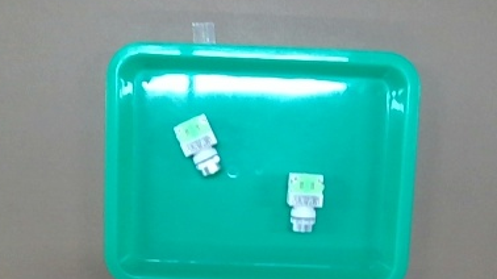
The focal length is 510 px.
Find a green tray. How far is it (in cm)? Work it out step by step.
Position in the image: (247, 249)
Opposite edges: (106, 163), (414, 174)
Span in the image = sqrt((414 - 106)^2 + (174 - 163)^2) = 308 px
True span ≈ 32.9 cm
Distance from the camera = focal length * true span / span in the image = 510 * 32.9 / 308 = 54.5 cm
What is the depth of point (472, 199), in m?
0.581
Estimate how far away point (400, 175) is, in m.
0.547
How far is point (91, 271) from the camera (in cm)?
58.1
